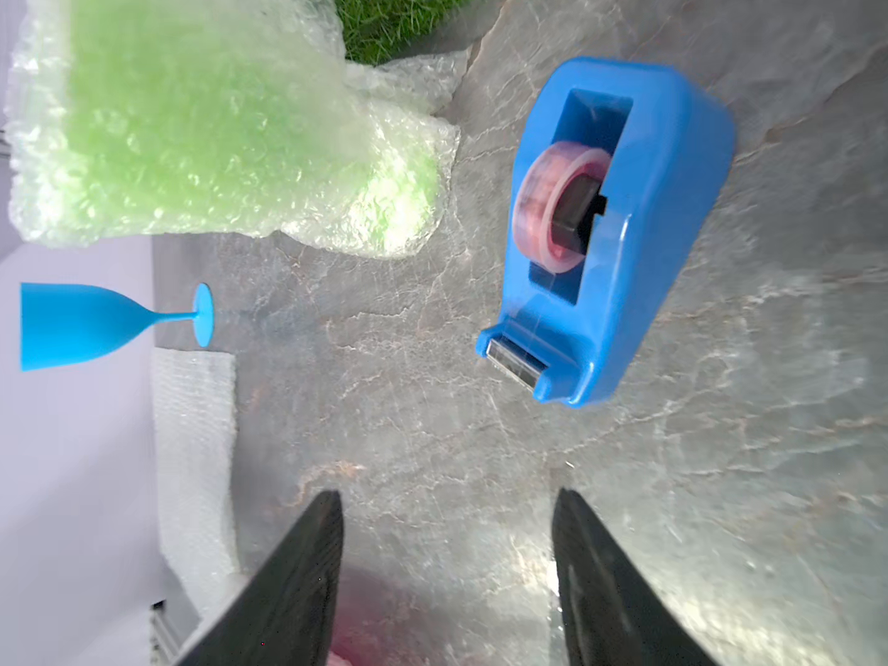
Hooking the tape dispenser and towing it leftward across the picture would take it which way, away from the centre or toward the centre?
Toward the centre.
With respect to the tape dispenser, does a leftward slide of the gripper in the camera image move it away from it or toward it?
Away from it.
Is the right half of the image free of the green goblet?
Yes.
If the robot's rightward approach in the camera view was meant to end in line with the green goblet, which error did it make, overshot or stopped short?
Overshot.
